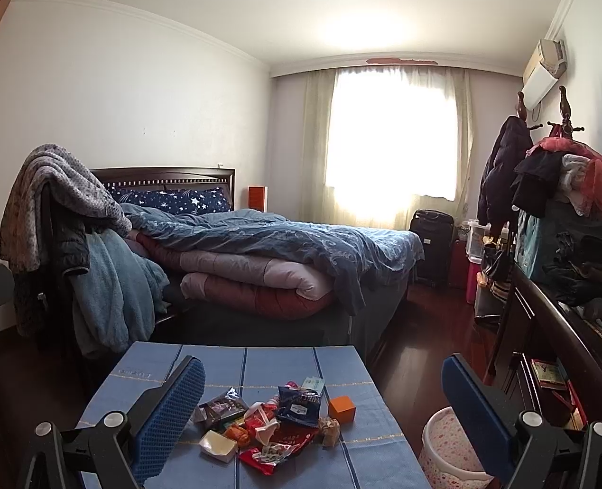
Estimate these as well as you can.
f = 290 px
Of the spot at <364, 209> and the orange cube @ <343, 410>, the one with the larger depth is the spot at <364, 209>.
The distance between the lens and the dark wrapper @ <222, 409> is 41.5 cm.
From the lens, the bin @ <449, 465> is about 36.4 cm away.
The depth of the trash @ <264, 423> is 37.5 cm.
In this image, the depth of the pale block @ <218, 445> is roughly 34.1 cm.
